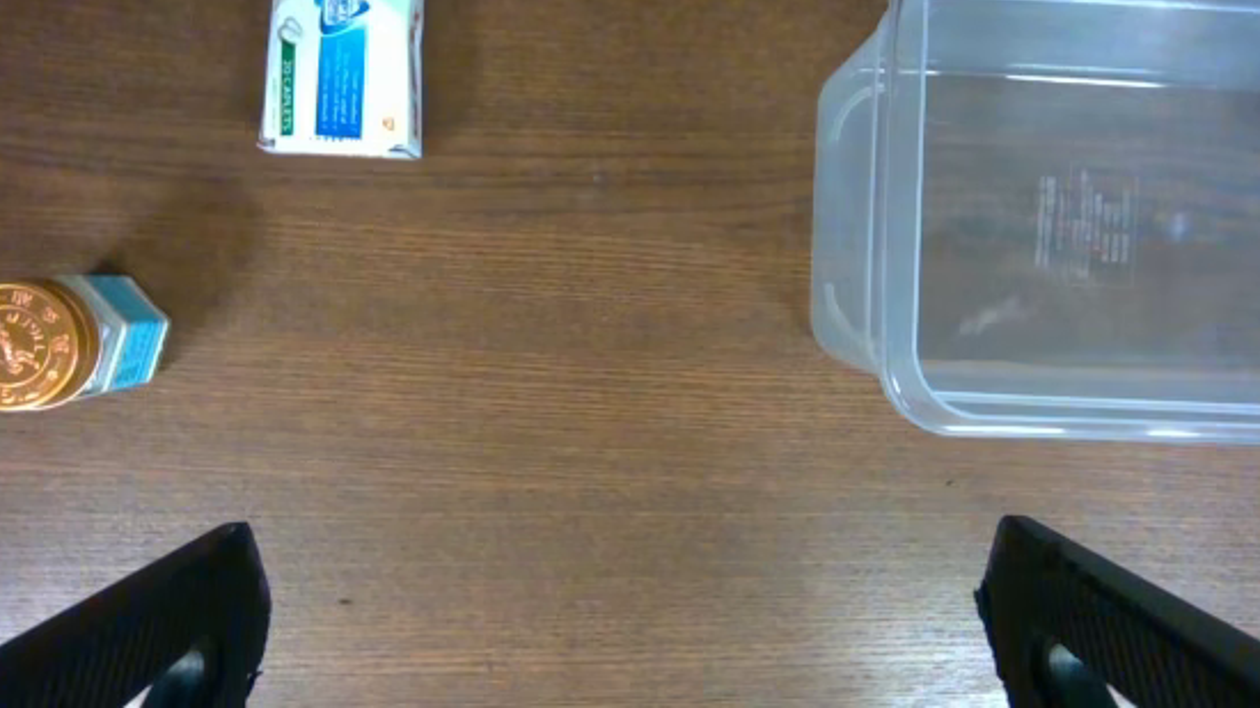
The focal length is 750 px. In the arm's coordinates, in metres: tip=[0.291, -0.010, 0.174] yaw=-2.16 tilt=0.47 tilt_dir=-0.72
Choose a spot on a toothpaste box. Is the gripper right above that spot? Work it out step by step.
Toothpaste box: at (342, 97)
Going straight down, the gripper lands at: (598, 392)
Offset right in the picture ≈ -0.085 m
Offset up in the picture ≈ 0.100 m
Picture right, in the arm's axes = (cos(yaw), sin(yaw)) = (cos(-2.16), sin(-2.16)) = (-0.556, -0.831)
Picture up, in the arm's axes = (-sin(yaw), cos(yaw)) = (0.831, -0.556)
Move = offset right × picture right + offset up × picture up = -0.085 × (-0.556, -0.831) + 0.100 × (0.831, -0.556) = (0.130, 0.015) m
Goal = tip + move = (0.291, -0.010) + (0.130, 0.015) = (0.421, 0.005) m
Distance to move = √(0.130² + 0.015²) = 0.131 m
Lined up (within 0.02 m)? 0.131 ≥ 0.02, so no
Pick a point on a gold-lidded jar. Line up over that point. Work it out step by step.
Gold-lidded jar: at (21, 340)
Going straight down, the gripper lands at: (598, 392)
Offset right in the picture ≈ -0.169 m
Offset up in the picture ≈ 0.021 m
Picture right, in the arm's axes = (cos(yaw), sin(yaw)) = (cos(-2.16), sin(-2.16)) = (-0.556, -0.831)
Picture up, in the arm's axes = (-sin(yaw), cos(yaw)) = (0.831, -0.556)
Move = offset right × picture right + offset up × picture up = -0.169 × (-0.556, -0.831) + 0.021 × (0.831, -0.556) = (0.111, 0.129) m
Goal = tip + move = (0.291, -0.010) + (0.111, 0.129) = (0.402, 0.119) m
Distance to move = √(0.111² + 0.129²) = 0.170 m
Lined up before the move (within 0.02 m)? 0.170 ≥ 0.02, so no
